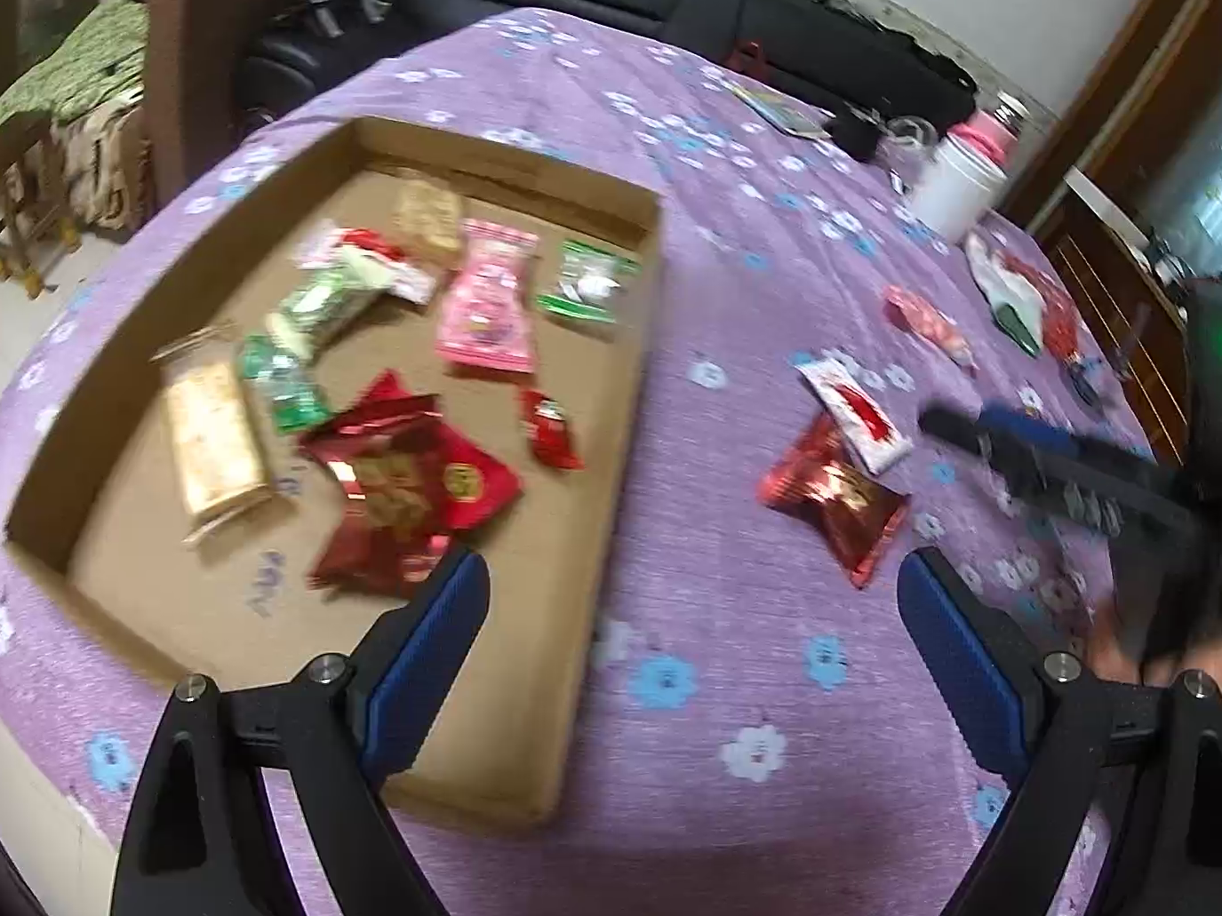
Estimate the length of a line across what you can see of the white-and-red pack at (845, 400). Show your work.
Physical size ≈ 7.8 cm
Edges: (813, 359), (895, 463)
Size in the image = √((895 - 813)² + (463 - 359)²) = 132 px
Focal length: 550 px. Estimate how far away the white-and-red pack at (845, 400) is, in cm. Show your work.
Distance from the camera = focal length · physical size / size in the image = 550 · 7.8 / 132 = 32.5 cm
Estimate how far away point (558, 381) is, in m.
0.238
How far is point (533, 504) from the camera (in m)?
0.198
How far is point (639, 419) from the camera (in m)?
0.246
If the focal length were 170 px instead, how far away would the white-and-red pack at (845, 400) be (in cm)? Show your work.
Distance from the camera = focal length · physical size / size in the image = 170 · 7.8 / 132 = 10.0 cm
